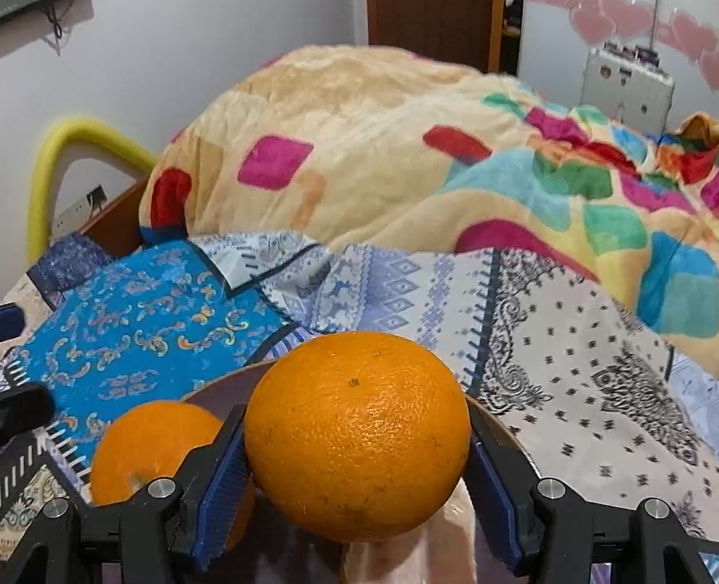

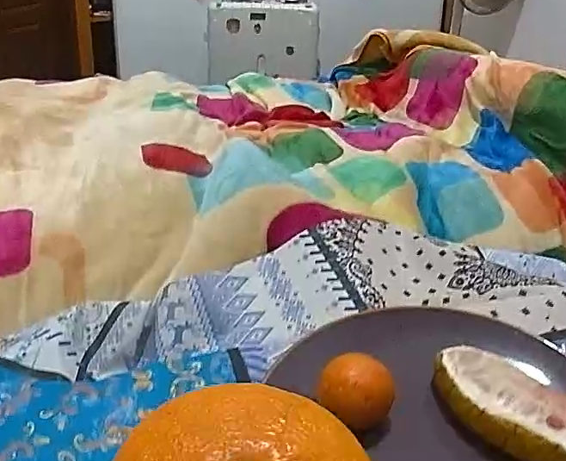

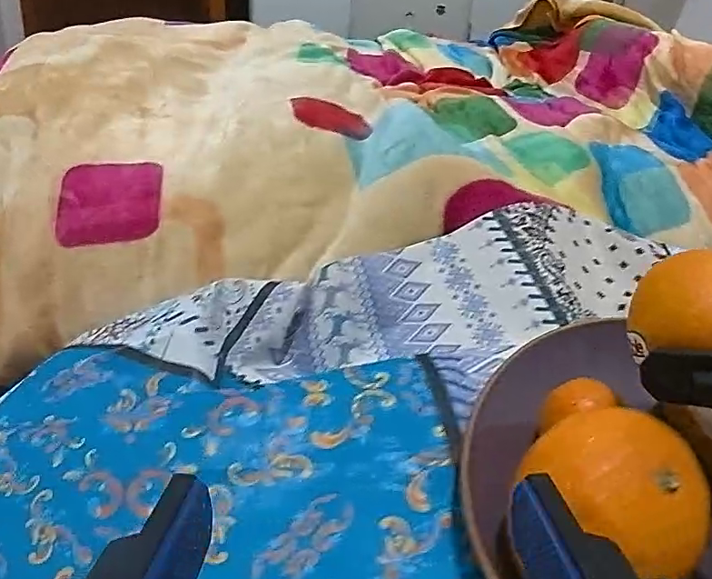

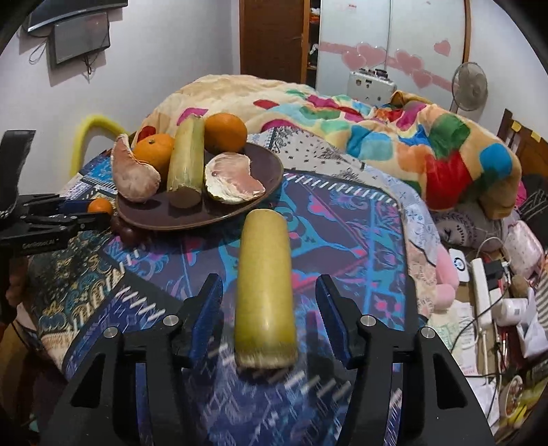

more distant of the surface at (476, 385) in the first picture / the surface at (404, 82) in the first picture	The surface at (404, 82) in the first picture
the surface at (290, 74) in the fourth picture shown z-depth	2.09 m
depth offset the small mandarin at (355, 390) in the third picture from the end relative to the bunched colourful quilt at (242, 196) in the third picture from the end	-0.25 m
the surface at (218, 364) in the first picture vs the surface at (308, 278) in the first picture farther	The surface at (308, 278) in the first picture
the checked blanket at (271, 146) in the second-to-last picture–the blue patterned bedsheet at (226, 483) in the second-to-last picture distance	0.33 m
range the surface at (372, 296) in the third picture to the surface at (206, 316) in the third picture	0.11 m
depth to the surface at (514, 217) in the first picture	0.31 m
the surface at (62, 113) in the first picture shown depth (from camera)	0.81 m
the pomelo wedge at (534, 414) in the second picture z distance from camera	0.21 m
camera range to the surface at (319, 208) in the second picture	0.47 m
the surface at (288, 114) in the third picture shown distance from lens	0.51 m
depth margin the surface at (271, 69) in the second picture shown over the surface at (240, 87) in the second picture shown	0.64 m
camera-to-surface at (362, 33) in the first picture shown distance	2.20 m
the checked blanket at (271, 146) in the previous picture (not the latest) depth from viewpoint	0.47 m
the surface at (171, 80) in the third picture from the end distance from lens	0.97 m
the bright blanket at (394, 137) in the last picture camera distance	0.48 m
